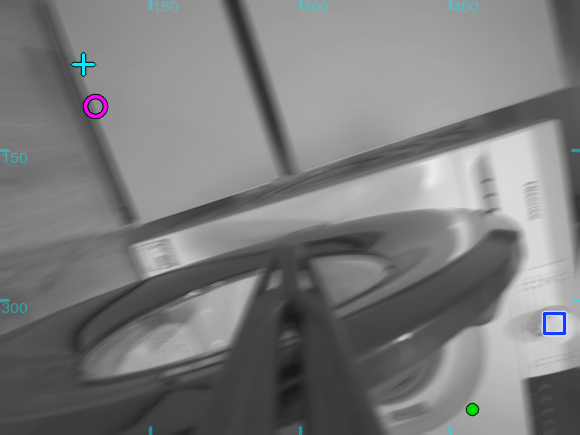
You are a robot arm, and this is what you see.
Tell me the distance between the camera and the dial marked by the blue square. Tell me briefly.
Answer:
About 16 inches.
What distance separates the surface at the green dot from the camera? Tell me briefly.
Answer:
19 inches.
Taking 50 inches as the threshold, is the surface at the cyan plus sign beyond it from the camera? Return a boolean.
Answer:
False
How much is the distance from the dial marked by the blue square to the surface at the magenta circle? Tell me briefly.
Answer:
About 34 inches, straight-line.
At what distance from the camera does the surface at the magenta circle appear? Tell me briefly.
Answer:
About 23 inches.
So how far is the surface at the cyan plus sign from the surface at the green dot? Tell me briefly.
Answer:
38 inches or so.
